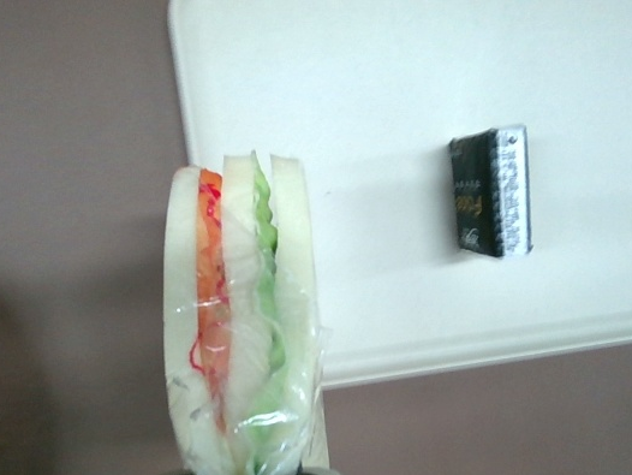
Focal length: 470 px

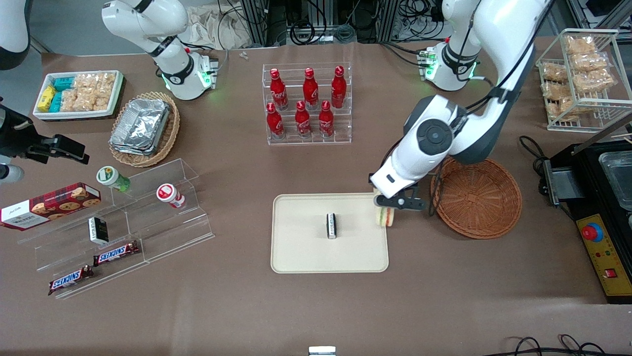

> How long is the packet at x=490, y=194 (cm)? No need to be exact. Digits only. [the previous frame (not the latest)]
7
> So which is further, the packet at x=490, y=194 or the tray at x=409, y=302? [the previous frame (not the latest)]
tray
